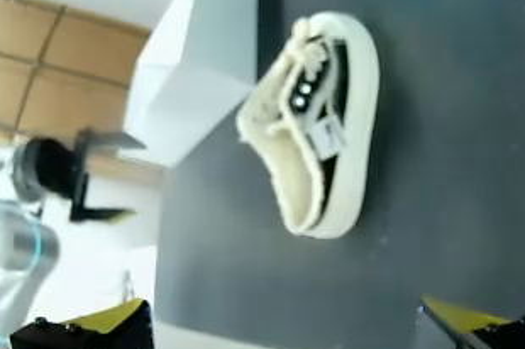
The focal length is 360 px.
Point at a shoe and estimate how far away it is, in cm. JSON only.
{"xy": [317, 124], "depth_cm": 33.0}
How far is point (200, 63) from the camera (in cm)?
52.5
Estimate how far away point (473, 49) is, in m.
0.275
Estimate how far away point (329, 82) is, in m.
0.345
